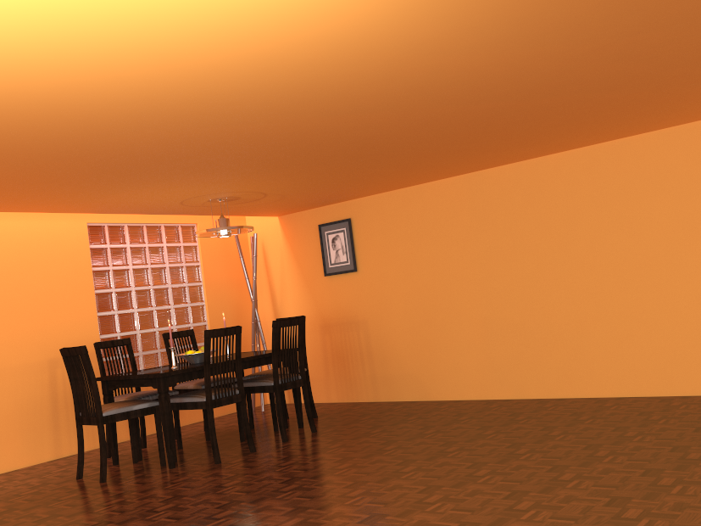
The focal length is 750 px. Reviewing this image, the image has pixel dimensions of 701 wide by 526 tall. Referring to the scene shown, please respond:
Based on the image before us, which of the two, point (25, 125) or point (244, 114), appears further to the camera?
point (244, 114)

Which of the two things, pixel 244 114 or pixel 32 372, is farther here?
pixel 32 372

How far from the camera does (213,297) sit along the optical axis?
22.2 feet

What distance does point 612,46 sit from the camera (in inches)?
113

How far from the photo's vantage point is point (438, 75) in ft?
9.84

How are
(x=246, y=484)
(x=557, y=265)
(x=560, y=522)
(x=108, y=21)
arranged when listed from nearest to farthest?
1. (x=108, y=21)
2. (x=560, y=522)
3. (x=246, y=484)
4. (x=557, y=265)

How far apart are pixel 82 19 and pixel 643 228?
3.87 metres

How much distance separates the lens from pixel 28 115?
2.91 metres

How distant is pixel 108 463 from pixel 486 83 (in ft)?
11.5

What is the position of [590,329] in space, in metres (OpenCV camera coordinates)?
(1.65, 0.46, 5.11)

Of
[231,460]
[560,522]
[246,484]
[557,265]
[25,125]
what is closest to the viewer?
[560,522]

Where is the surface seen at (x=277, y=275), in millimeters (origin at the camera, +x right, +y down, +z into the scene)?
(-670, 114, 6959)

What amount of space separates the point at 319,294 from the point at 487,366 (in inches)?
68.0

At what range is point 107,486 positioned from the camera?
426cm

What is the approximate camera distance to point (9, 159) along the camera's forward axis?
3.55 m

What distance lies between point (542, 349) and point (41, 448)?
11.9 feet

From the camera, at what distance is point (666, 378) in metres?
4.80

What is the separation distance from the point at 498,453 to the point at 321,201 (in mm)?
3027

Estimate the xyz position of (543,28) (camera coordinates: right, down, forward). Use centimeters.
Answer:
(66, -80, 258)

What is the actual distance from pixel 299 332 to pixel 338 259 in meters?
1.41

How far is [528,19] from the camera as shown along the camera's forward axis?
247 cm

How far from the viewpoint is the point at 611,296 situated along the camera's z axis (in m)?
5.01

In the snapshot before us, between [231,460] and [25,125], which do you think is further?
[231,460]
